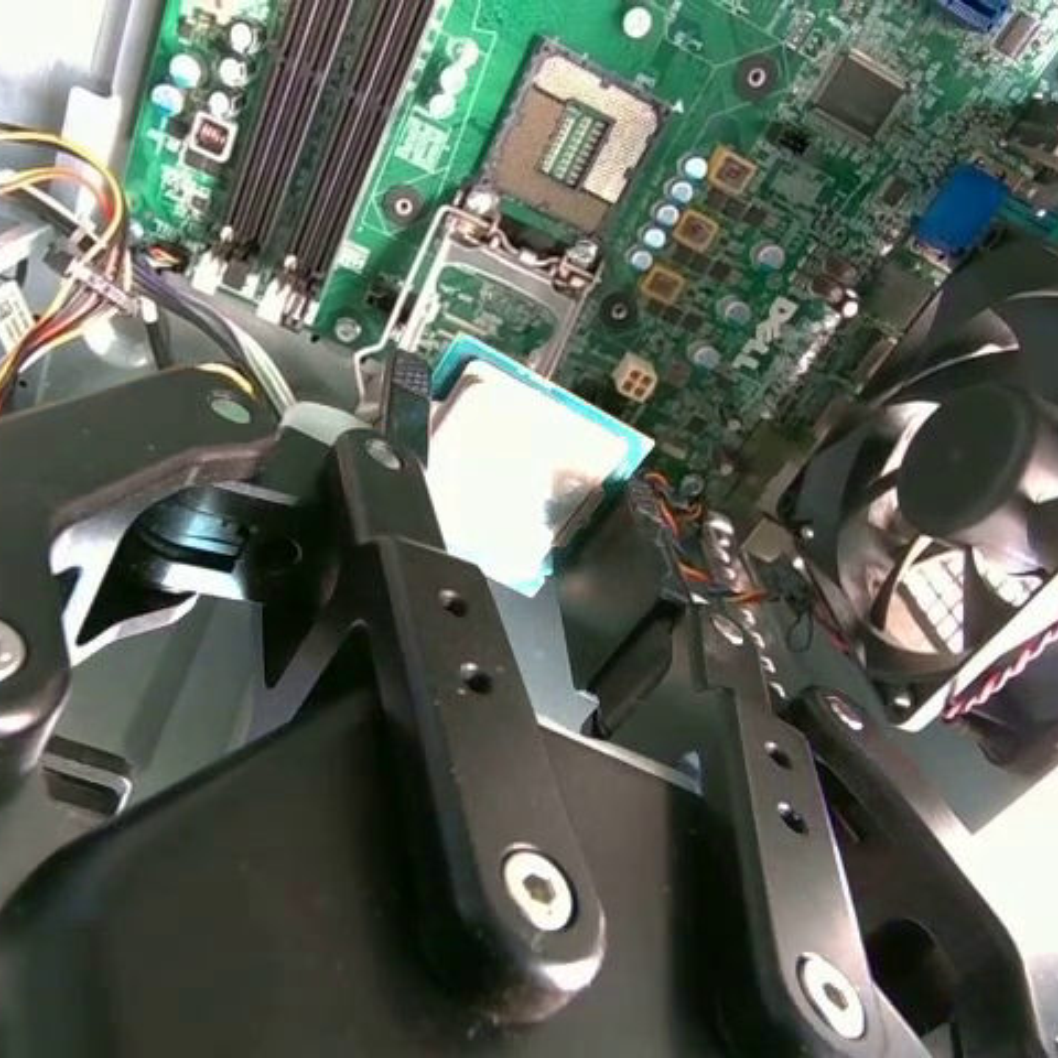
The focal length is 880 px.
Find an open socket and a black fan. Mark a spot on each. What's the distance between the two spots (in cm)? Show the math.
Open socket: pixel (576, 150), depth ≈ 25.2 cm
Black fan: pixel (990, 472), depth ≈ 18.5 cm
Offset across the image ≈ 12.6 cm
Depth offset = 25.2 − 18.5 = 6.7 cm
Straight-line distance = √(offset across the image² + depth offset²) = √(12.6² + 6.7²) = 14.3 cm
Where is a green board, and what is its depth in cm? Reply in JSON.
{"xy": [759, 245], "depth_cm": 26.2}
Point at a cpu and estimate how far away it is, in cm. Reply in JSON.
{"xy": [527, 452], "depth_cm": 14.6}
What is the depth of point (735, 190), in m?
0.254
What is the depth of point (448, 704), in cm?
7.5
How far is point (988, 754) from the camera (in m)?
0.183
